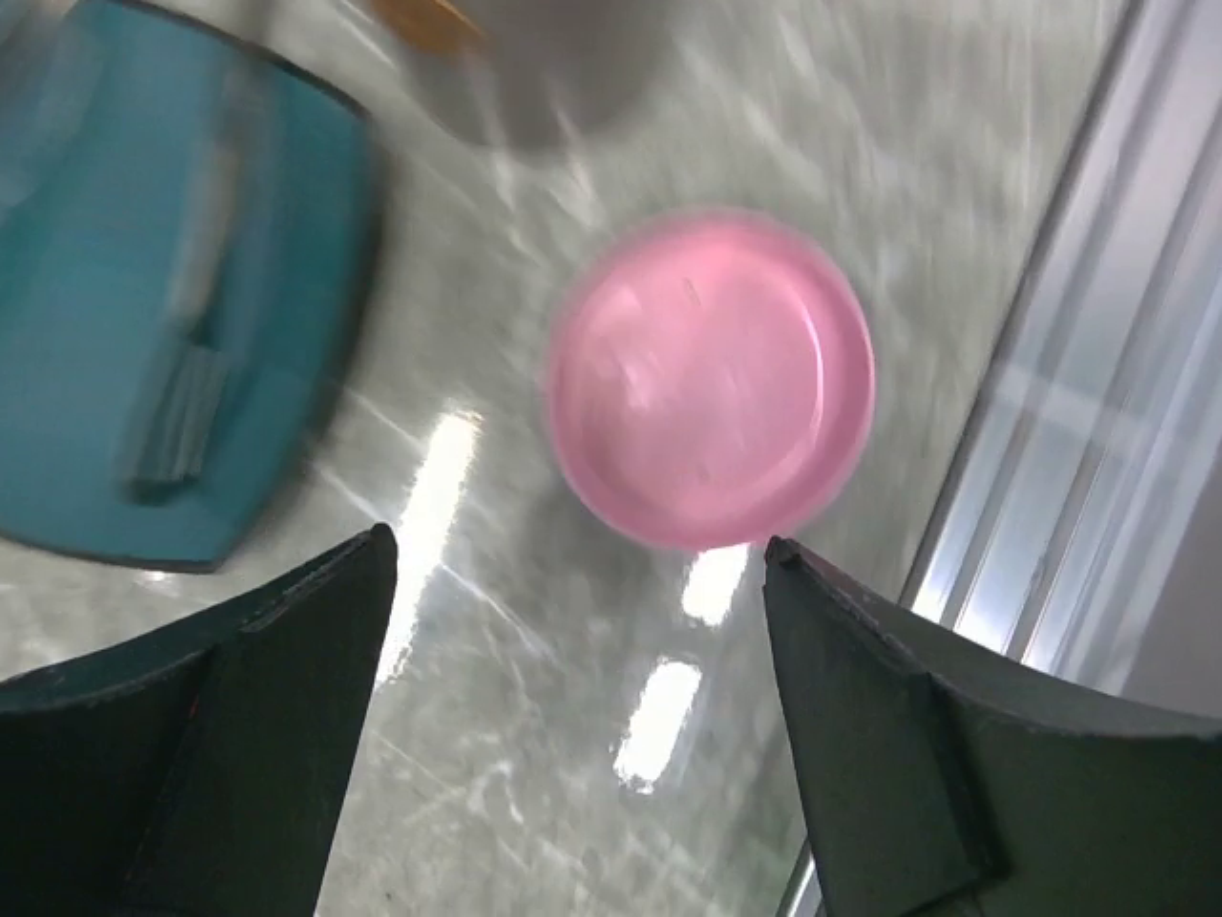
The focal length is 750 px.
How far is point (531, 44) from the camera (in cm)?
27.2
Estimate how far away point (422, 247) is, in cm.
27.3
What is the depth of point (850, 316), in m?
0.249
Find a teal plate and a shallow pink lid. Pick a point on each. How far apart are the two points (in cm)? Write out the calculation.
Teal plate: pixel (90, 243), depth ≈ 25.3 cm
Shallow pink lid: pixel (711, 371), depth ≈ 26.9 cm
Offset across the image ≈ 21.8 cm
Depth offset = 26.9 - 25.3 = 1.6 cm
Straight-line distance = √(offset across the image² + depth offset²) = √(21.8² + 1.6²) = 21.9 cm
